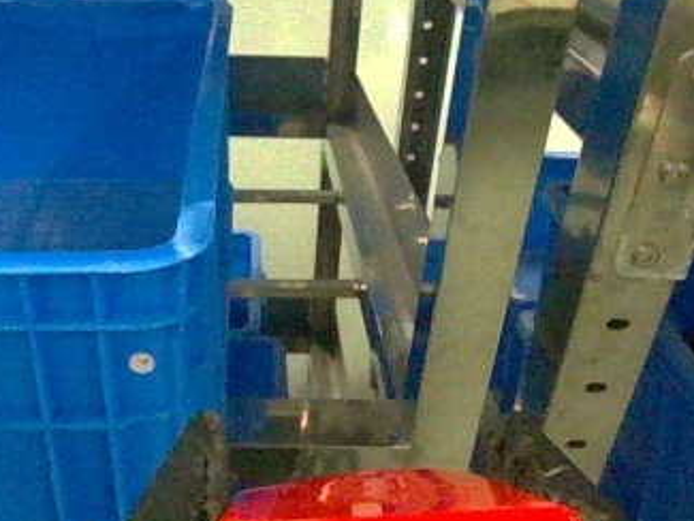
Depth ordering question: point [178, 263] in front of the shelf at [515, 107] relative to the camera? (Y/N)
Y
For point [33, 511] and point [169, 295], which is farther from the camera?
Point [33, 511]
How far into the scene is point [304, 515], counting from the camera?
About 74 mm
Between the shelf at [515, 107] and point [596, 263], what's the distance?
About 125 mm
Distance of point [323, 141] from the lens?
About 1109 mm
